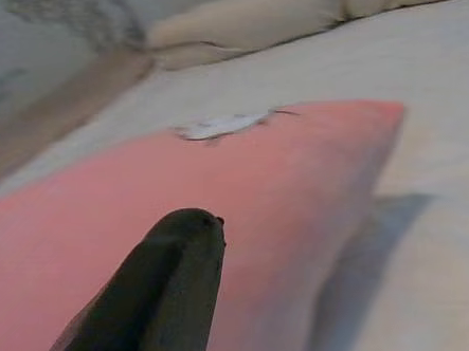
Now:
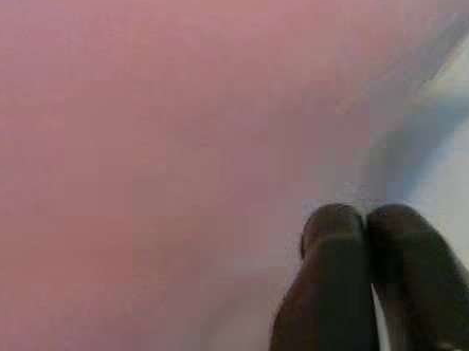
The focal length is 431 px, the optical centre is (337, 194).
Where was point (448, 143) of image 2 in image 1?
[390, 261]
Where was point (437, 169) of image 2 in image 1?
[379, 293]
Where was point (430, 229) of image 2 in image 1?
on the gripper
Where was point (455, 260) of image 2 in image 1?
on the gripper
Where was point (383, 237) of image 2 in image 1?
on the gripper
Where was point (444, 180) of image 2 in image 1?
[384, 304]
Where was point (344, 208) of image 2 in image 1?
on the gripper
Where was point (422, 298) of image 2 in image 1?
on the gripper
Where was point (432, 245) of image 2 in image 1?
on the gripper
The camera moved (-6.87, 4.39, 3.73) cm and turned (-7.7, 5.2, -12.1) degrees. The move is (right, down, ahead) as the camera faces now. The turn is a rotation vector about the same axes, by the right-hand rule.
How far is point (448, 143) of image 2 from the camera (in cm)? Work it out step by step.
Match in image 1: (390, 261)
Lens distortion: small
Corrected for the turn = (390, 261) rotated by (7.7, -5.2, 12.1) degrees = (342, 208)
Disparity in x = 342 - 448 = -106 px
Pixels from centre = 342 - 337 = 5 px
Depth = (focal length · move right - pixels from centre · move ahead) / disparity = (431 · (-6.87) - 5 · 3.73) / (-106) = (-2960.97 - 18.65) / (-106) = -2979.62 / (-106) = 28.1 cm
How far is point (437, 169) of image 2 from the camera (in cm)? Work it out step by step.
Match in image 1: (379, 293)
Lens distortion: small
Corrected for the turn = (379, 293) rotated by (7.7, -5.2, 12.1) degrees = (324, 236)
Disparity in x = 324 - 437 = -113 px
Pixels from centre = 324 - 337 = -13 px
Depth = (focal length · move right - pixels from centre · move ahead) / disparity = (431 · (-6.87) - (-13) · 3.73) / (-113) = (-2960.97 - (-48.49)) / (-113) = -2912.48 / (-113) = 25.8 cm
